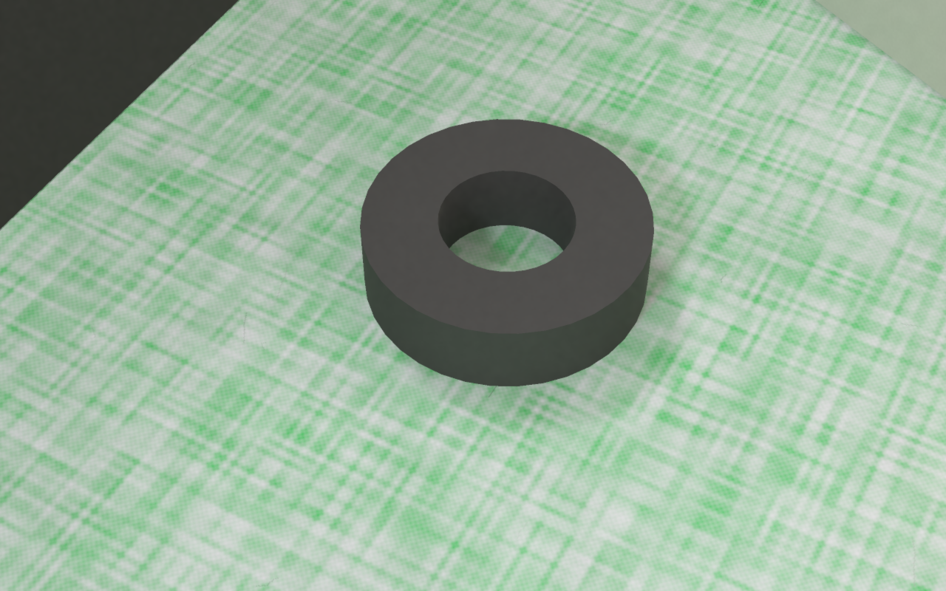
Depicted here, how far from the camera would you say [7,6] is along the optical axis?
60.9 cm

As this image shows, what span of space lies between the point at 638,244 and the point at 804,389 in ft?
0.16

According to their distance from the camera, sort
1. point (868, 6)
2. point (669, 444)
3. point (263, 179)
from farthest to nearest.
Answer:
point (868, 6), point (263, 179), point (669, 444)

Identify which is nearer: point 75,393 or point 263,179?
point 75,393

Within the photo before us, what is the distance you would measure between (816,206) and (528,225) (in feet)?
0.24

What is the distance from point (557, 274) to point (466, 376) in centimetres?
3.1

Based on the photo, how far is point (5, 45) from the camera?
61.7 cm

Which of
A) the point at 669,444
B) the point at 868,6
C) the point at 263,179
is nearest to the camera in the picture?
the point at 669,444

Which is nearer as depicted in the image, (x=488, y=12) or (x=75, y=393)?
(x=75, y=393)

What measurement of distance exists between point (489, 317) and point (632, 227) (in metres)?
0.04

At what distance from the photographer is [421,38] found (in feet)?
1.39

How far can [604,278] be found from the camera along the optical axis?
1.118 feet

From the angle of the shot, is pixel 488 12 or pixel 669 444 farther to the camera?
pixel 488 12

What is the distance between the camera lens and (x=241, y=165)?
15.41 inches

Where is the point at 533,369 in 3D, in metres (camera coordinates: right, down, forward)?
(0.013, 0.017, 0.341)

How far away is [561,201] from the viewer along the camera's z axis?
1.185 feet

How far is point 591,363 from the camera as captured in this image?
348 mm

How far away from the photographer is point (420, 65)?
1.365 ft

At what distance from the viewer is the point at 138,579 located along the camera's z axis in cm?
31.3

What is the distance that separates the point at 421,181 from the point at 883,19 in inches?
5.58

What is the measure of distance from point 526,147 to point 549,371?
5.9cm

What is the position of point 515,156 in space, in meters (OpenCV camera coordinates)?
(0.010, -0.033, 0.366)

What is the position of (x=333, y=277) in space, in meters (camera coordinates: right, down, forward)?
(-0.033, -0.004, 0.366)
